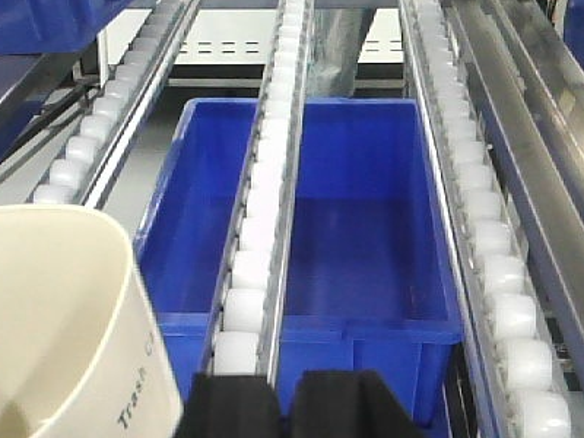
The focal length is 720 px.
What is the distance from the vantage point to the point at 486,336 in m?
0.357

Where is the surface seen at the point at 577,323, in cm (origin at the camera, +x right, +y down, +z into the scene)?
(15.1, 5.5, 38.4)

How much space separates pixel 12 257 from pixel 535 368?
0.227 metres

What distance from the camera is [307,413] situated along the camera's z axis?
0.315 feet

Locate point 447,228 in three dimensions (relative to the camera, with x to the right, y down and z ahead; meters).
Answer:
(0.099, 0.006, 0.460)

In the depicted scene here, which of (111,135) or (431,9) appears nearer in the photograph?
(111,135)

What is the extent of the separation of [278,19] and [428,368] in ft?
1.348

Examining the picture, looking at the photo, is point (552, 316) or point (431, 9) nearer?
point (552, 316)

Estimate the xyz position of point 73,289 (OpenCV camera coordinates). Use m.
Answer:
(-0.086, 0.028, 0.283)

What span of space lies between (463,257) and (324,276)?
53.9 cm

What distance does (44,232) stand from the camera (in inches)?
10.57

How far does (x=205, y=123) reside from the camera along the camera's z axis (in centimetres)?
103.8

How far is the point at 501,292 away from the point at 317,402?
29.4cm

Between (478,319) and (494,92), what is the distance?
0.299 meters

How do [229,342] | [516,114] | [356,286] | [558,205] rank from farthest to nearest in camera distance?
[356,286]
[516,114]
[558,205]
[229,342]

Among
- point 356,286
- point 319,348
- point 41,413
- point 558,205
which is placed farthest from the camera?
point 356,286

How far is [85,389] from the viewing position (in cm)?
17.3

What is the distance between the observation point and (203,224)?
1.012 meters

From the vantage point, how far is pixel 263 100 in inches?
24.24

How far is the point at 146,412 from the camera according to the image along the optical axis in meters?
0.212

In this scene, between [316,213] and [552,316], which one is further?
[316,213]

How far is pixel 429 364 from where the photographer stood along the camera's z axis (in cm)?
70.5

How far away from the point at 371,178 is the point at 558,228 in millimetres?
625
